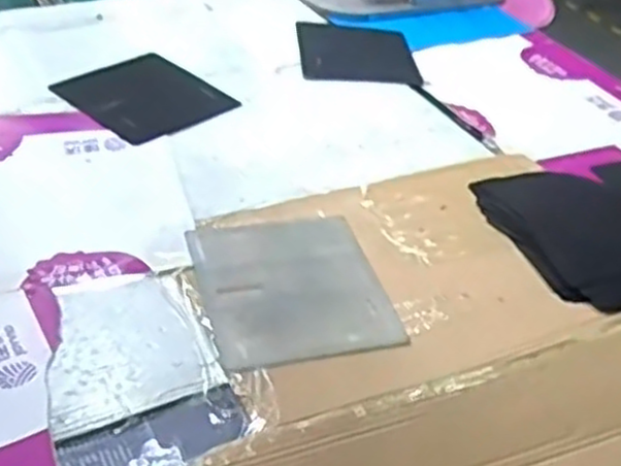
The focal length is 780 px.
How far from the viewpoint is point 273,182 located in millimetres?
1025

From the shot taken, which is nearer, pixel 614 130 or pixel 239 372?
pixel 239 372

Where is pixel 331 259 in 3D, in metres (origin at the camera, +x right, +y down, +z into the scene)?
(0.024, 0.031, 0.901)

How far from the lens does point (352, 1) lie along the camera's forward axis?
1.57 m

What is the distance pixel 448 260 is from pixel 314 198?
189mm

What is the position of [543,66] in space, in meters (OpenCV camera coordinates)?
(0.416, -0.296, 1.437)

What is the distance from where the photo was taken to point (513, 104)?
1307 millimetres

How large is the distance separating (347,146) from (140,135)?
28.7 cm

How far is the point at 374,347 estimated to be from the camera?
2.647ft

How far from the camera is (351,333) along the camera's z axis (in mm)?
807

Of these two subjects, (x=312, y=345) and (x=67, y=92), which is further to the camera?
(x=67, y=92)

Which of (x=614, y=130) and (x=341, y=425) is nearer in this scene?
(x=341, y=425)

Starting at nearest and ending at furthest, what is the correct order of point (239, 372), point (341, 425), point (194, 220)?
point (341, 425) → point (239, 372) → point (194, 220)

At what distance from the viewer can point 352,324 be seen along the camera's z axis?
0.82m

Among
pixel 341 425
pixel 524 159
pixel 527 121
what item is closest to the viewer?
pixel 341 425

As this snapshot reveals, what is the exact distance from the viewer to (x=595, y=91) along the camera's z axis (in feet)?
4.55

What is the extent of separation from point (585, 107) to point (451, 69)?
23.3 centimetres

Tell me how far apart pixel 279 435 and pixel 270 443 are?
0.01 metres

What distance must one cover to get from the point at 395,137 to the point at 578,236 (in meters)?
0.29

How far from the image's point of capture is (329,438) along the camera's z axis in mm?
678

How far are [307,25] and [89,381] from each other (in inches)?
35.75

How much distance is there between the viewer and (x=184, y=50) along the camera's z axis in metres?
1.32

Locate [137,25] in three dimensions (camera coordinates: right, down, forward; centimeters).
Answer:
(-30.3, -36.2, 139.3)
